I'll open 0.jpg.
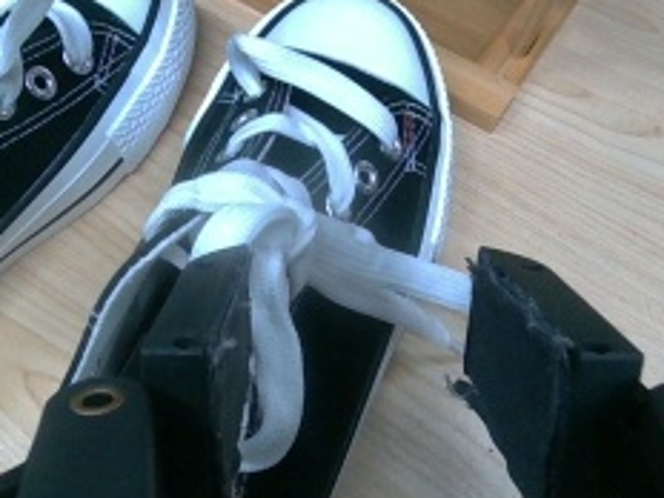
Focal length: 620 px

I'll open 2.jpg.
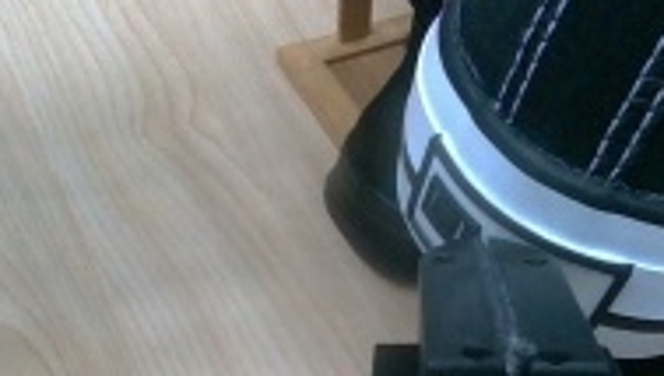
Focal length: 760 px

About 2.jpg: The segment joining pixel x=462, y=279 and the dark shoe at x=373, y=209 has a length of 22.1cm.
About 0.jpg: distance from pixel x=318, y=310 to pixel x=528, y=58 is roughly 15.9cm
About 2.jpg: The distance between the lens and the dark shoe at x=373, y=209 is 32.7cm.
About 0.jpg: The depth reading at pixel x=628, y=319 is 22.6cm.
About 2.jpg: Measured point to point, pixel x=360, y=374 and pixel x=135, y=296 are 10.8cm apart.
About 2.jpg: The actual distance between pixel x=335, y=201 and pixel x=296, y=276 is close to 4.2cm.
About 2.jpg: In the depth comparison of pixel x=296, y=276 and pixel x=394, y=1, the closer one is pixel x=296, y=276.
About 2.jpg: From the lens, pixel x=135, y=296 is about 35.0cm away.
